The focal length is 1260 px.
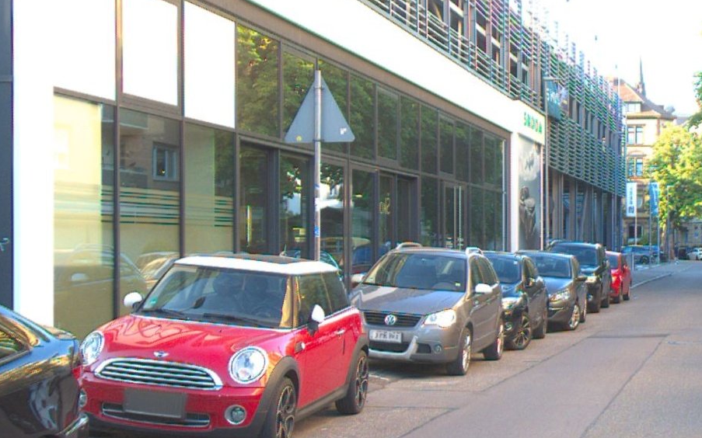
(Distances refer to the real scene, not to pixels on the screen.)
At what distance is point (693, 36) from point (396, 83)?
87.0 ft

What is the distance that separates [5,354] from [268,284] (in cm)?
405

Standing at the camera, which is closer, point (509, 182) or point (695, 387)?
point (695, 387)

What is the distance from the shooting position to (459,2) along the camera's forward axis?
33.2 meters

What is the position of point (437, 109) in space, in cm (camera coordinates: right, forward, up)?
(203, 2961, 247)

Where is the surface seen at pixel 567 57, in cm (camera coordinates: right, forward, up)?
(892, 5135, 637)

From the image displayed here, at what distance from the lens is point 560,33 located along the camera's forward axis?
50.4m

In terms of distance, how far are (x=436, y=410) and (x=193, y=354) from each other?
136 inches

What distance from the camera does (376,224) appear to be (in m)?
24.8

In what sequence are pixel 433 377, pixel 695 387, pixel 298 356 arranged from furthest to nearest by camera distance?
1. pixel 433 377
2. pixel 695 387
3. pixel 298 356

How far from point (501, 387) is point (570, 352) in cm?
504

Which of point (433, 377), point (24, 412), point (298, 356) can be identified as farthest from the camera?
point (433, 377)

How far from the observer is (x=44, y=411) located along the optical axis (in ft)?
22.7

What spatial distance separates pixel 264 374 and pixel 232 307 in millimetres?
1268

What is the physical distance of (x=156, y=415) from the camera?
945 cm

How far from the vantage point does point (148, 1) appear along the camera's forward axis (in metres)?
15.7

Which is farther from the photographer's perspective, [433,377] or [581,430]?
[433,377]

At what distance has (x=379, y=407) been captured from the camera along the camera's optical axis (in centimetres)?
1267

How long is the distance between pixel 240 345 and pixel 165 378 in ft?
1.94

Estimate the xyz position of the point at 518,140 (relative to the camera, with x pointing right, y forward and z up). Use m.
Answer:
(5.23, 38.94, 2.34)

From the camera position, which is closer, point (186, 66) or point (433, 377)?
point (433, 377)

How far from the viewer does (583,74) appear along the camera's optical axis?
56267 mm

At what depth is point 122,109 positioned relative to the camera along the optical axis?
1500 cm
